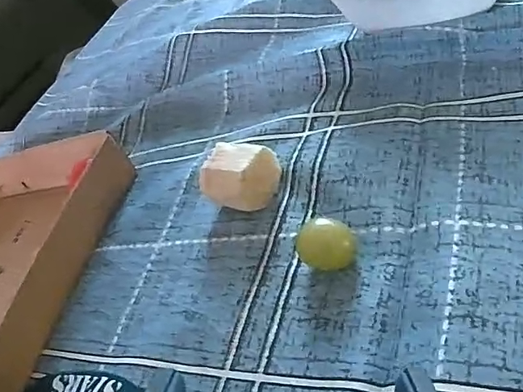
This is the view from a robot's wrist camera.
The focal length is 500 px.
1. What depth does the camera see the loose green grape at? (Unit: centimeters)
roughly 19.3 centimeters
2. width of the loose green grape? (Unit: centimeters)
roughly 2.5 centimeters
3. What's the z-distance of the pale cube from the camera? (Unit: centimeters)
roughly 22.3 centimeters
